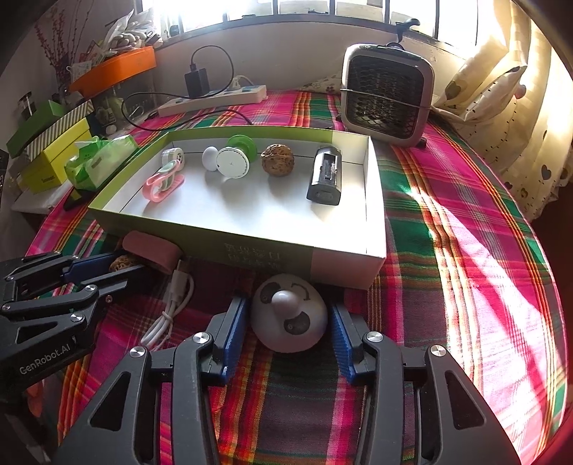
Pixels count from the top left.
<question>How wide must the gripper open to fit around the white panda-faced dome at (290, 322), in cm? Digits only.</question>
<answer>3.9</answer>
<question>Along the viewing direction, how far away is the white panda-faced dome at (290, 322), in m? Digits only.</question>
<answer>0.100</answer>
